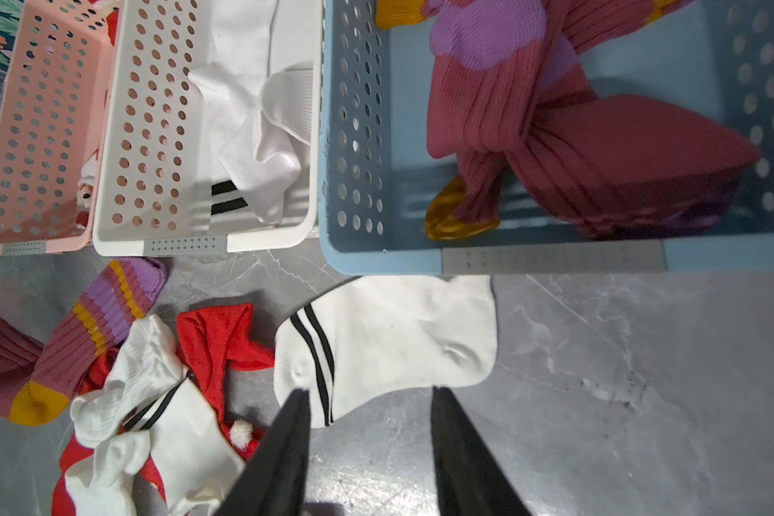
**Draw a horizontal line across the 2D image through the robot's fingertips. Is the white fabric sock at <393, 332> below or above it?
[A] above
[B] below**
[A] above

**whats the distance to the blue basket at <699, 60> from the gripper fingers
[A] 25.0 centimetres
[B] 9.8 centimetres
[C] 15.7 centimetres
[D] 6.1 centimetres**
[A] 25.0 centimetres

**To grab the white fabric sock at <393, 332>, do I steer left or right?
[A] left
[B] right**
[B] right

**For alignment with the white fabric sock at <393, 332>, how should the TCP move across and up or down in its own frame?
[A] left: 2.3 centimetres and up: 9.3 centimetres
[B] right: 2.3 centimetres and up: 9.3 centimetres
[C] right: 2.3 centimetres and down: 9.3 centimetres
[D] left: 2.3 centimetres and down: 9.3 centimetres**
[C] right: 2.3 centimetres and down: 9.3 centimetres

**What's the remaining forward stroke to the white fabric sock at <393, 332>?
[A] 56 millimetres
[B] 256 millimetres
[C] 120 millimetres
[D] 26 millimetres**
[C] 120 millimetres

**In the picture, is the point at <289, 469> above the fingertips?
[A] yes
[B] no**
[B] no

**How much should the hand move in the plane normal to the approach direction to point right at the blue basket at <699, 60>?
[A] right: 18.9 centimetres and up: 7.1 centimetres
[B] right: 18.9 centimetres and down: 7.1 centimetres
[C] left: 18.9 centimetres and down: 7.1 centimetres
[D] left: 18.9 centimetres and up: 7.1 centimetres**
[A] right: 18.9 centimetres and up: 7.1 centimetres

